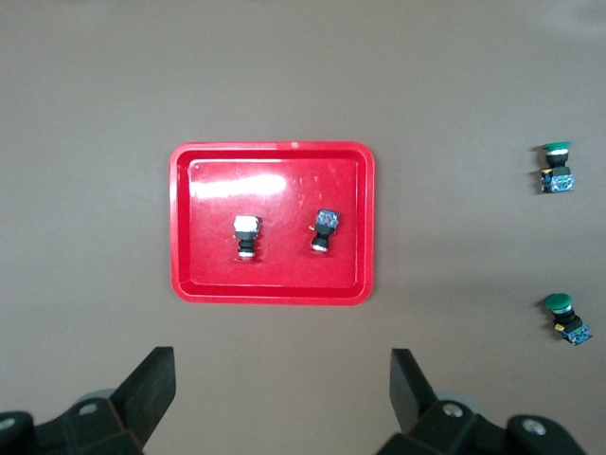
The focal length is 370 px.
Q1. Say the depth of the surface at (101, 427).
A1. 9.4 cm

Q2. Estimate the camera's range to the surface at (556, 70).
A2. 58.9 cm

Q3. Let me know the depth of the surface at (409, 63).
A3. 59.8 cm

Q4. Looking at this photo, what's the depth of the surface at (398, 130)?
A4. 60.7 cm

Q5. Where along the depth axis is the surface at (296, 331), counting from the camera?
A5. 63.6 cm

Q6. The surface at (323, 182) is how far from the surface at (256, 59)?
A6. 23.3 cm

Q7. What is the direct line distance between the surface at (398, 130) and the surface at (409, 63)?
A7. 10.9 cm

Q8. From the camera, how far is the surface at (256, 59)?
A8. 60.9 cm

